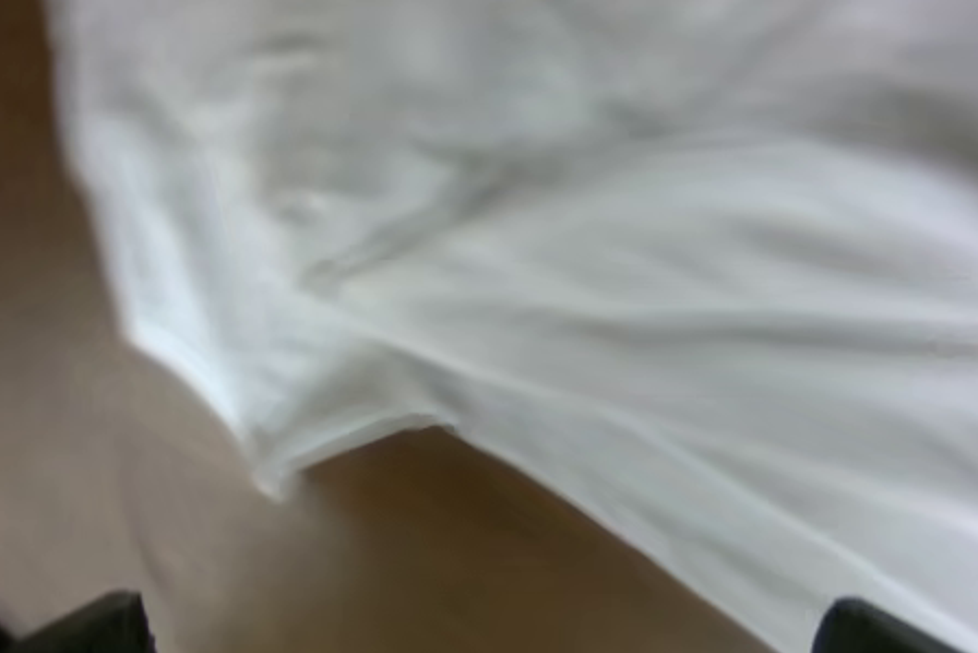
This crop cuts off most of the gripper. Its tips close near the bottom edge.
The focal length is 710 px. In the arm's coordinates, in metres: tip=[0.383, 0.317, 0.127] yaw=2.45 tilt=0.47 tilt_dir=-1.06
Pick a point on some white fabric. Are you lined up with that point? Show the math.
White fabric: at (730, 234)
Going straight down, the gripper lands at: (676, 382)
Gap right in the picture: about 0.012 m
Gap up in the picture: about 0.044 m
Picture right, in the arm's axes = (cos(yaw), sin(yaw)) = (cos(2.45), sin(2.45)) = (-0.770, 0.638)
Picture up, in the arm's axes = (-sin(yaw), cos(yaw)) = (-0.638, -0.770)
Move = gap right * picture right + gap up * picture up = 0.012 * (-0.770, 0.638) + 0.044 * (-0.638, -0.770) = (-0.037, -0.026) m
New position = tip + move = (0.383, 0.317) + (-0.037, -0.026) = (0.346, 0.291) m
Length of the move = sqrt((-0.037)^2 + (-0.026)^2) = 0.045 m
Lined up (within 0.02 m)? 0.045 >= 0.02, so no
